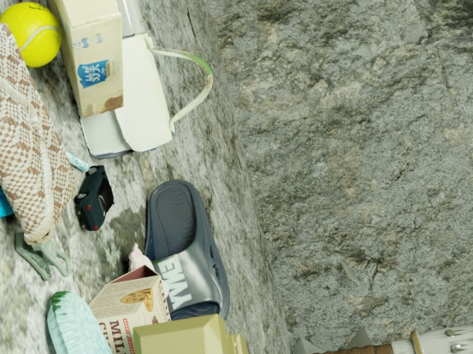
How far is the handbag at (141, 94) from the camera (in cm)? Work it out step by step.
Opposite edges: (154, 41), (93, 156)
Physical size across the view ≈ 16.4 cm
Apparent size = sqrt((154 - 93)^2 + (156 - 41)^2) = 130 px
Focal length ≈ 780 px
Depth = focal length * physical size / apparent size = 780 * 16.4 / 130 = 98.4 cm
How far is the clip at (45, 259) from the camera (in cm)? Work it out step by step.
Opposite edges: (21, 232), (63, 276)
Physical size across the view ≈ 5.7 cm
Apparent size = sqrt((63 - 21)^2 + (276 - 232)^2) = 61 px
Depth = focal length * physical size / apparent size = 780 * 5.7 / 61 = 72.9 cm
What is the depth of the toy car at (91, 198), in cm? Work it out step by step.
Opposite edges: (104, 167), (79, 224)
Physical size across the view ≈ 7.4 cm
Apparent size = sqrt((104 - 79)^2 + (224 - 167)^2) = 62 px
Depth = focal length * physical size / apparent size = 780 * 7.4 / 62 = 93.1 cm
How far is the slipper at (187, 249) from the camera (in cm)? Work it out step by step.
Opposite edges: (160, 183), (202, 315)
Physical size across the view ≈ 20.2 cm
Apparent size = sqrt((202 - 160)^2 + (315 - 183)^2) = 139 px
Depth = focal length * physical size / apparent size = 780 * 20.2 / 139 = 113.4 cm
